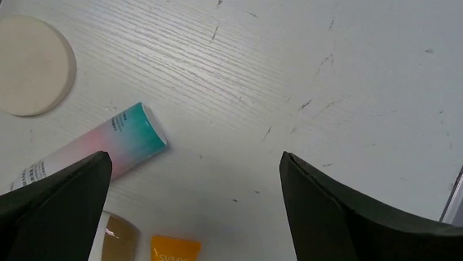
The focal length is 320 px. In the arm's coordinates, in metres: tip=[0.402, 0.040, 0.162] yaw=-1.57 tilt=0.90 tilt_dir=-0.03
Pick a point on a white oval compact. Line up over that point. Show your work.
White oval compact: at (21, 65)
Going straight down, the gripper lands at: (196, 143)
Offset right in the image ~ -0.153 m
Offset up in the image ~ 0.067 m
Image right, in the arm's axes = (cos(yaw), sin(yaw)) = (cos(-1.57), sin(-1.57)) = (0.001, -1.000)
Image up, in the arm's axes = (-sin(yaw), cos(yaw)) = (1.000, 0.001)
Move = offset right * image right + offset up * image up = -0.153 * (0.001, -1.000) + 0.067 * (1.000, 0.001) = (0.067, 0.153) m
Goal = tip + move = (0.402, 0.040) + (0.067, 0.153) = (0.469, 0.193) m
Length of the move = sqrt(0.067**2 + 0.153**2) = 0.167 m
Lined up before the move (within 0.02 m)? 0.167 >= 0.02, so no
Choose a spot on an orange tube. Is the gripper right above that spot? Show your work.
Orange tube: at (174, 256)
Going straight down, the gripper lands at: (196, 143)
Offset right in the image ~ -0.019 m
Offset up in the image ~ -0.102 m
Image right, in the arm's axes = (cos(yaw), sin(yaw)) = (cos(-1.57), sin(-1.57)) = (0.001, -1.000)
Image up, in the arm's axes = (-sin(yaw), cos(yaw)) = (1.000, 0.001)
Move = offset right * image right + offset up * image up = -0.019 * (0.001, -1.000) + (-0.102) * (1.000, 0.001) = (-0.102, 0.019) m
Goal = tip + move = (0.402, 0.040) + (-0.102, 0.019) = (0.300, 0.059) m
Length of the move = sqrt((-0.102)**2 + 0.019**2) = 0.104 m
Lined up (within 0.02 m)? 0.104 >= 0.02, so no
